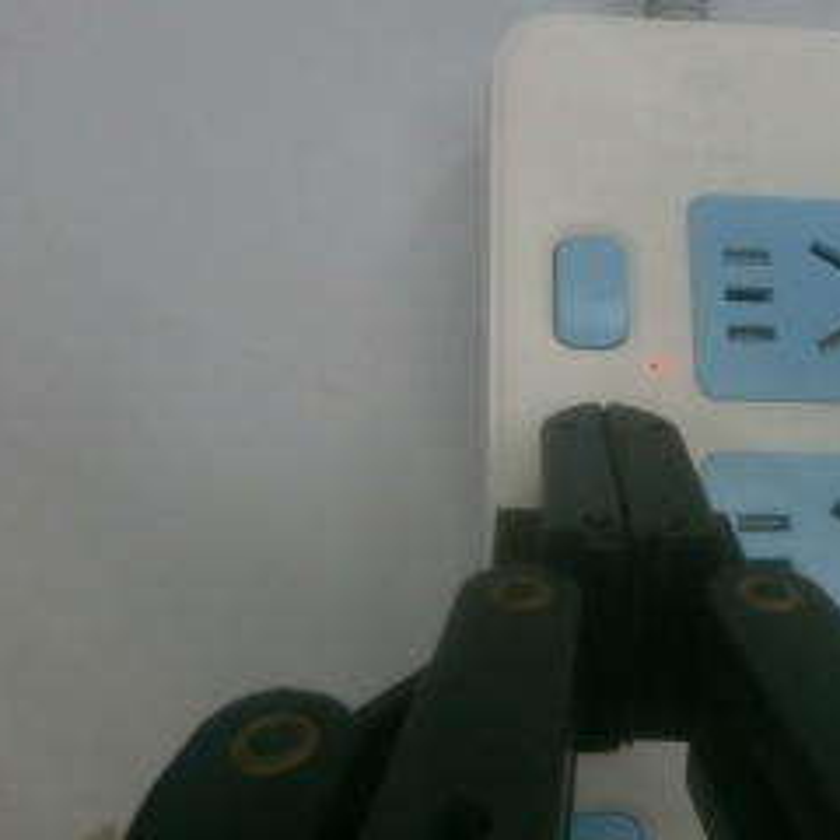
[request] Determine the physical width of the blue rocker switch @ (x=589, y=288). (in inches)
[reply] Approx. 0.5 inches
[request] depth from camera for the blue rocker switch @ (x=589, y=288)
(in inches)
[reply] Approx. 4.7 inches
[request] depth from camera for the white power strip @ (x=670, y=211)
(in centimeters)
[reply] Approx. 12.3 centimeters
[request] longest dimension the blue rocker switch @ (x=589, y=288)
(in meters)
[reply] Approx. 0.018 meters
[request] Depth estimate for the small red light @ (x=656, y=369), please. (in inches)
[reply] Approx. 4.6 inches
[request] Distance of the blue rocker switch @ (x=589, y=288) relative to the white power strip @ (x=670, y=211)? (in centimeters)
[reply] Approx. 1.9 centimeters
